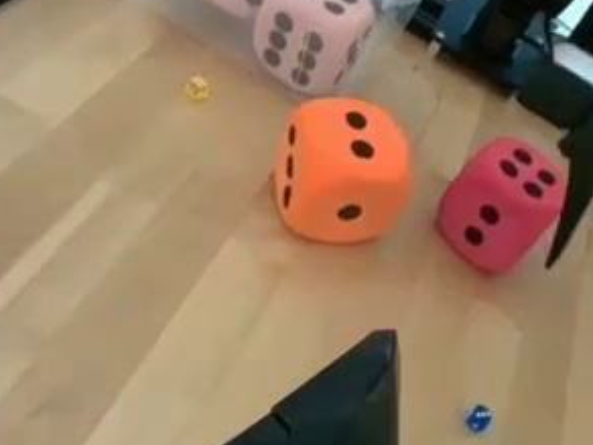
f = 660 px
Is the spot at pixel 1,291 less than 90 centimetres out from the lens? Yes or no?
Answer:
yes
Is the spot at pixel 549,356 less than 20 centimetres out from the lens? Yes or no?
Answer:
no
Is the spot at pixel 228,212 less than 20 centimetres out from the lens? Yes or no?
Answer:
no
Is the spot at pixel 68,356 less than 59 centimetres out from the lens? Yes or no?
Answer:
yes
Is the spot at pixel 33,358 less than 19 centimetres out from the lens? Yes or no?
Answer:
no
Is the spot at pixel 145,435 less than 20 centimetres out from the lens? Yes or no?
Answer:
no
